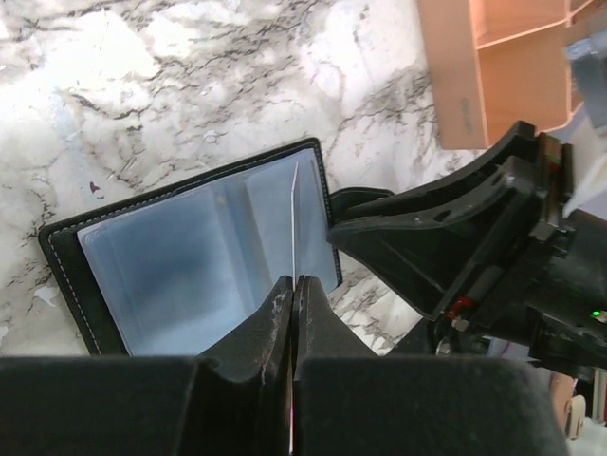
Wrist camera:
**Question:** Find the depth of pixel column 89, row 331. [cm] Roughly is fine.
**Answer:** 17 centimeters

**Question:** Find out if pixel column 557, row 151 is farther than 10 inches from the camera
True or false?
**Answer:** False

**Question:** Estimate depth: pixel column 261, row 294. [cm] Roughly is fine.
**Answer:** 23 centimeters

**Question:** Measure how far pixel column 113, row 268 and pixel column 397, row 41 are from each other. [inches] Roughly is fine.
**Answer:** 10 inches

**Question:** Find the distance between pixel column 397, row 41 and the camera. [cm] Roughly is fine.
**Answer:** 31 centimeters

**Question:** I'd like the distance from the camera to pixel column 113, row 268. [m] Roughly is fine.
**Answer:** 0.17 meters

